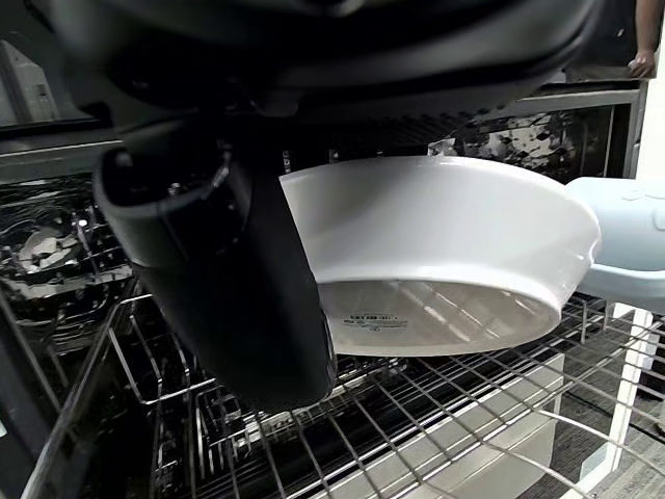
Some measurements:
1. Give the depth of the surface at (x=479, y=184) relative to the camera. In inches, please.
3.9 in
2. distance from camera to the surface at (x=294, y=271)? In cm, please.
7.2 cm
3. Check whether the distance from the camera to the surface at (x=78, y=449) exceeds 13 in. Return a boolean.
false
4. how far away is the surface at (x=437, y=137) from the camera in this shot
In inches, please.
3.1 in
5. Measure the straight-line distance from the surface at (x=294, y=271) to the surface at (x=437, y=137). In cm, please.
4.9 cm
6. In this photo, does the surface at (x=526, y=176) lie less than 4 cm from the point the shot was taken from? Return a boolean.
false
